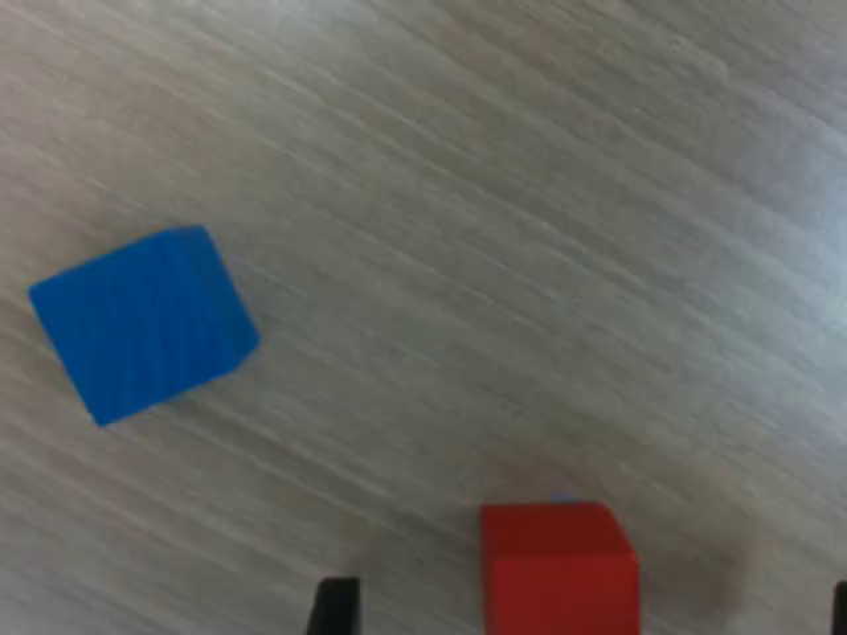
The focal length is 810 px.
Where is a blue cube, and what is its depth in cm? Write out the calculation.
Pixel: (146, 323)
Endpoints: (61, 359), (232, 284)
Span in the image = sqrt((232 - 61)^2 + (359 - 284)^2) = 187 px
True span: about 3.2 cm
Distance from the camera = focal length * true span / span in the image = 810 * 3.2 / 187 = 13.9 cm
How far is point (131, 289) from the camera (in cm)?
13.0
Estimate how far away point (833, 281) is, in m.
0.159
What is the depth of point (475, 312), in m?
0.158
